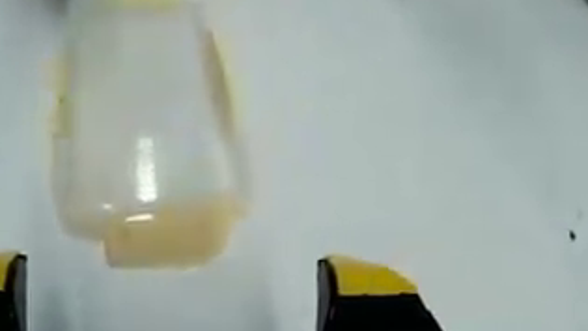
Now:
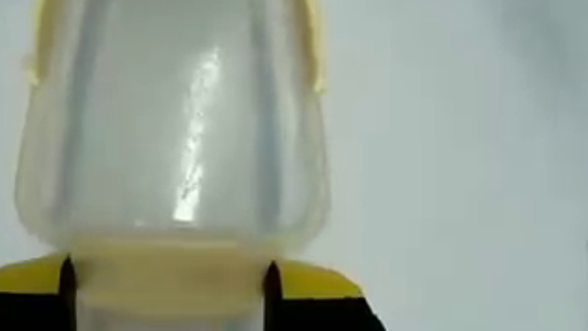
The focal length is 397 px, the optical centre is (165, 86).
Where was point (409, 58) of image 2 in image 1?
[331, 72]
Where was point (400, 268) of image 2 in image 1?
[354, 252]
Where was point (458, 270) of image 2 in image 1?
[414, 246]
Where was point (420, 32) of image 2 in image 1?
[339, 48]
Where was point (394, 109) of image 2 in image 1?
[322, 116]
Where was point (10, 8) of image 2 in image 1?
out of view
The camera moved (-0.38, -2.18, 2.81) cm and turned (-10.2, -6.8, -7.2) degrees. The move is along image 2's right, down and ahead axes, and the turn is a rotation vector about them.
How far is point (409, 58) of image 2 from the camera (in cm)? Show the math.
Match in image 1: (331, 72)
Lens distortion: too large to triangulate
Depth by eye: about 22.5 cm
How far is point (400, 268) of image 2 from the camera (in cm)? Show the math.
Match in image 1: (354, 252)
Lens distortion: too large to triangulate
Depth by eye: about 16.5 cm
